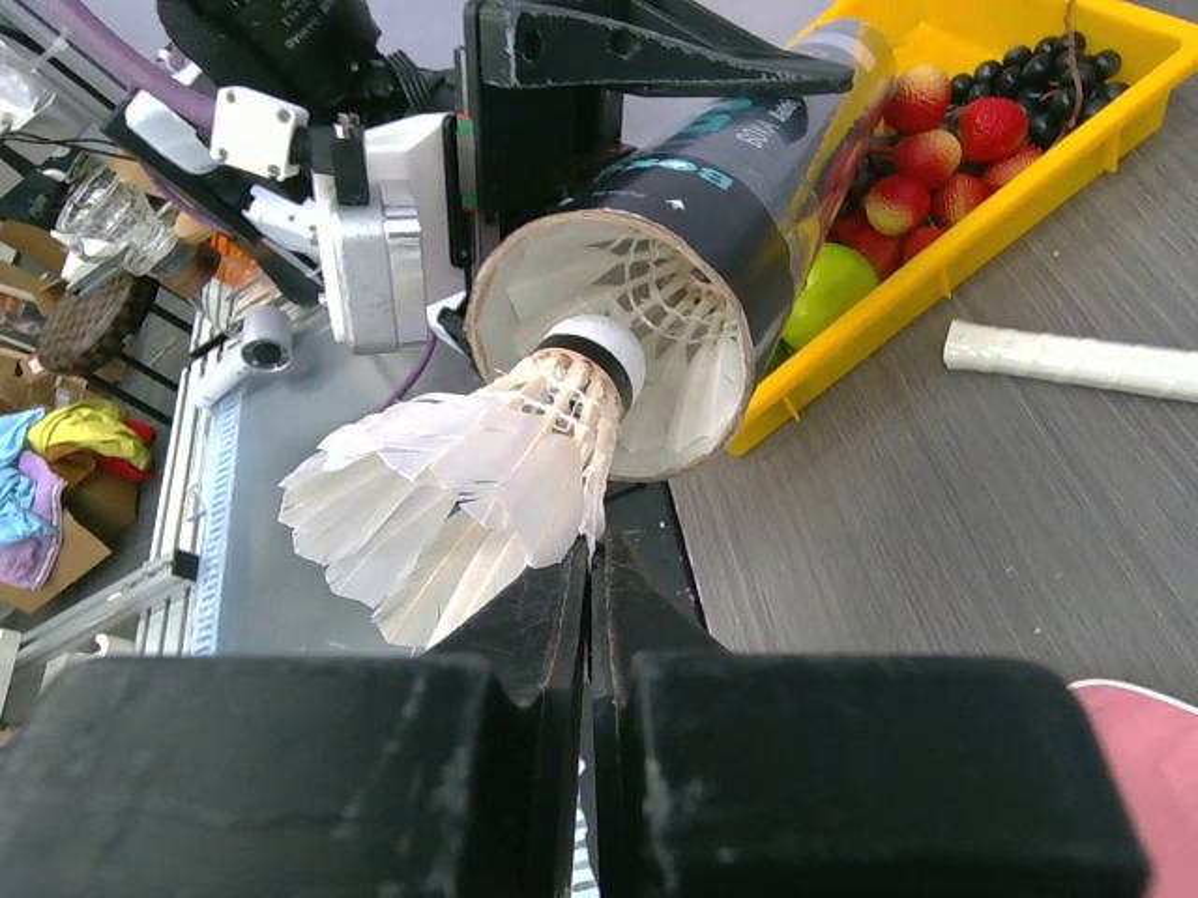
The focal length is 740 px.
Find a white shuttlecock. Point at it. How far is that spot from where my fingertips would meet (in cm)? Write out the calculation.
Where the fingertips would meet: at (587, 537), depth ≈ 14.9 cm
White shuttlecock: at (517, 466), depth ≈ 12.7 cm
Ahead = object depth − fingertip depth = 12.7 − 14.9 = -2.2 cm
Right of the fingertips ≈ -1.2 cm
Down from the fingertips ≈ -1.5 cm
Straight-line distance = √(ahead² + right² + down²) = √((-2.2)² + (-1.2)² + (-1.5)²) = 2.9 cm
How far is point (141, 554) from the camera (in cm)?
236.6
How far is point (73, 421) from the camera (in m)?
2.317
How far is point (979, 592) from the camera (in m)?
0.399
